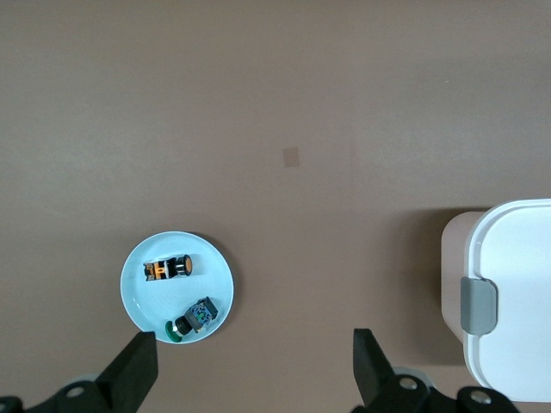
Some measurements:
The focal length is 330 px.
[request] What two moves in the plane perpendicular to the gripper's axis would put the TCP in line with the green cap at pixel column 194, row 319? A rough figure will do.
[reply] Move 0.12 metres to the left and 0.14 metres down.
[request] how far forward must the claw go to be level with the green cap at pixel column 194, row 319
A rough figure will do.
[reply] I'd say 0.35 metres.
